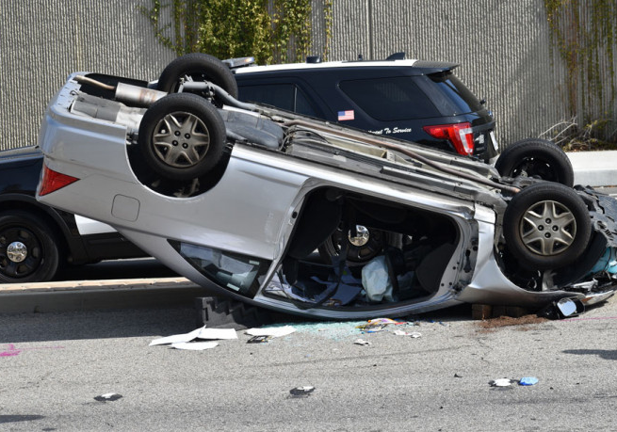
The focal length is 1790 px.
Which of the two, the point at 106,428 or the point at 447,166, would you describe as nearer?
the point at 106,428

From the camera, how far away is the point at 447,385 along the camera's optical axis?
10.3 m

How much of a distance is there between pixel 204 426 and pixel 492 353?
269cm

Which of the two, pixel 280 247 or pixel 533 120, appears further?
pixel 533 120

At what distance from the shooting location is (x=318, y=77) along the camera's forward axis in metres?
18.1

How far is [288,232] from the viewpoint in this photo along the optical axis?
40.6ft

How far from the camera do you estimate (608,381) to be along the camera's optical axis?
33.4 feet

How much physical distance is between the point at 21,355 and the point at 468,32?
24.0 meters

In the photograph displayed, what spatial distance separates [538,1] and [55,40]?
9.90 m

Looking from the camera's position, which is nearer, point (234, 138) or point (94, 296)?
point (234, 138)

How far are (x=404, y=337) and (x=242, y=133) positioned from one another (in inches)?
72.3

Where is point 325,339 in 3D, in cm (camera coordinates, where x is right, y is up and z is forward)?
(12, -85, 1233)

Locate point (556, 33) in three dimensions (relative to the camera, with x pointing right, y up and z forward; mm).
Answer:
(4889, 3606, 35231)

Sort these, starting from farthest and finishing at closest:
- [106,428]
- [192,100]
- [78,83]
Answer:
[78,83] → [192,100] → [106,428]

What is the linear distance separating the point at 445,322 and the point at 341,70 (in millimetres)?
5742

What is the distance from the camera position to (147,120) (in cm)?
1208

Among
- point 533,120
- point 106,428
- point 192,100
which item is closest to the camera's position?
point 106,428

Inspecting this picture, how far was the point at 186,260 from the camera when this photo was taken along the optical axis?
1249 cm

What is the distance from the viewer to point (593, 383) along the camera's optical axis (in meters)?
10.1

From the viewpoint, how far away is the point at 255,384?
1068cm

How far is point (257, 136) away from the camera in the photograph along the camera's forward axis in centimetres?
1260

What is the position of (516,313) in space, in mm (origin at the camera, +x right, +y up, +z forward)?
(1503, -707, 12886)

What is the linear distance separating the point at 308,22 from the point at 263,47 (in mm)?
1079
